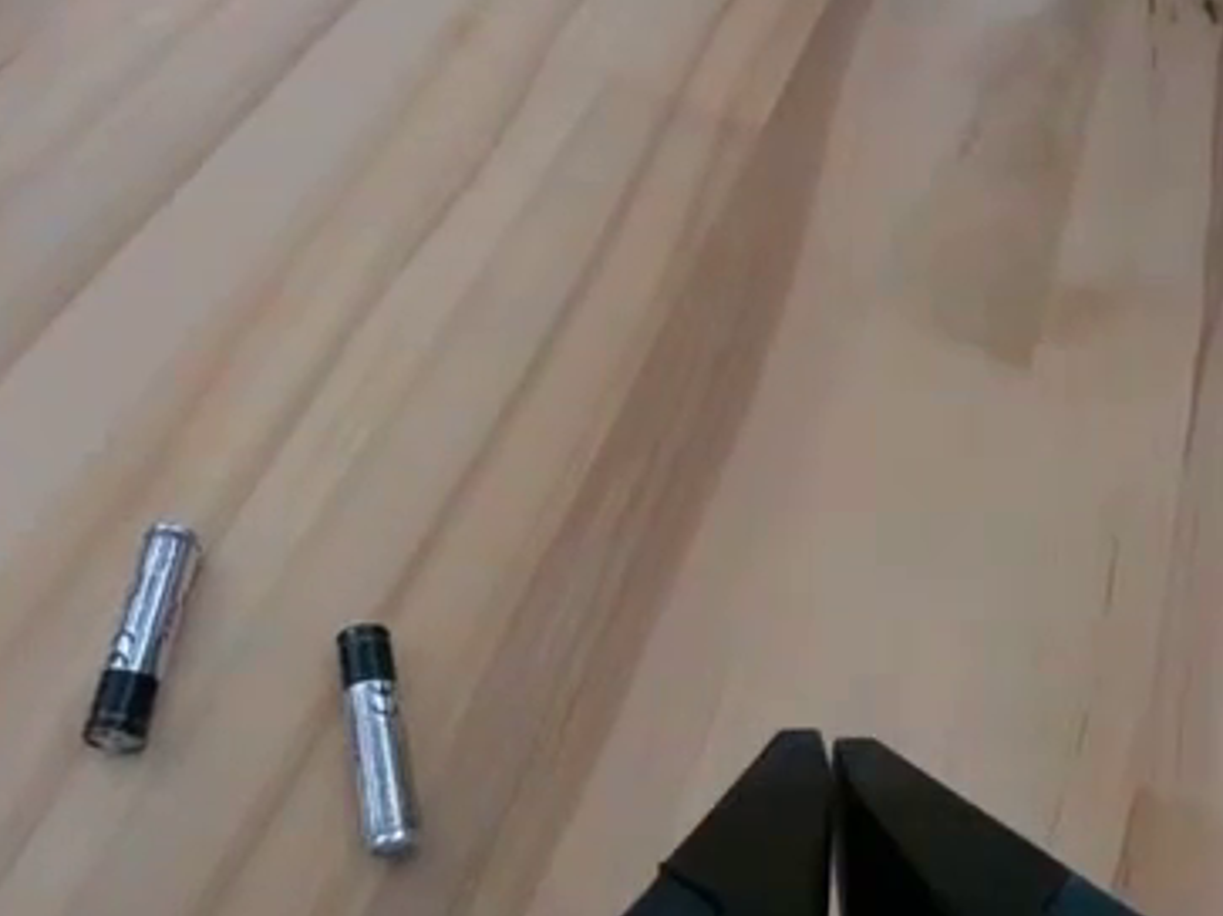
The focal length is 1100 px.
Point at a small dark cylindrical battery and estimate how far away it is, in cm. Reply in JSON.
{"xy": [119, 725], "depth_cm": 19.1}
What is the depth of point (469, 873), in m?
0.200
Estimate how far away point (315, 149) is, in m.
0.271
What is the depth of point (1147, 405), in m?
0.295
